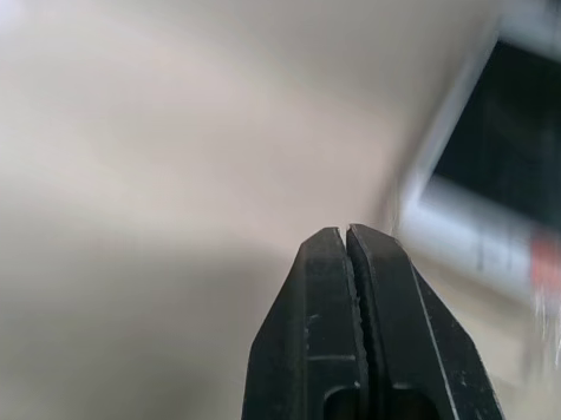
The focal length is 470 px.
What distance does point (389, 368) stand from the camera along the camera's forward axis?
58 mm

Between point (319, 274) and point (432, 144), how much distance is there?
117 mm

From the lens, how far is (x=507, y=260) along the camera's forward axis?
0.480ft

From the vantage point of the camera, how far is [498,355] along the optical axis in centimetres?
13.0

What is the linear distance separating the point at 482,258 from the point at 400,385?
10.4 centimetres

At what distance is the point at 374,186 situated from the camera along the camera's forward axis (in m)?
0.162

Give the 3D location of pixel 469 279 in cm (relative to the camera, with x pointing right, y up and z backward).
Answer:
(5.9, -2.2, -14.3)

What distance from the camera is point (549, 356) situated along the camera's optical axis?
0.428ft

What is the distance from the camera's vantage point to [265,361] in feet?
0.203

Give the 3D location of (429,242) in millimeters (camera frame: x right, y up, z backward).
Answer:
(48, -11, -149)

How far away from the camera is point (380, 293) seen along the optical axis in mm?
68

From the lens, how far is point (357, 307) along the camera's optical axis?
6.8cm

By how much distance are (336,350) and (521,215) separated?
122 millimetres

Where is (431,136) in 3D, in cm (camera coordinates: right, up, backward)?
(5.7, 2.8, -17.4)

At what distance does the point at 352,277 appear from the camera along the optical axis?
0.074 m

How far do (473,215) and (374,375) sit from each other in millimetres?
111
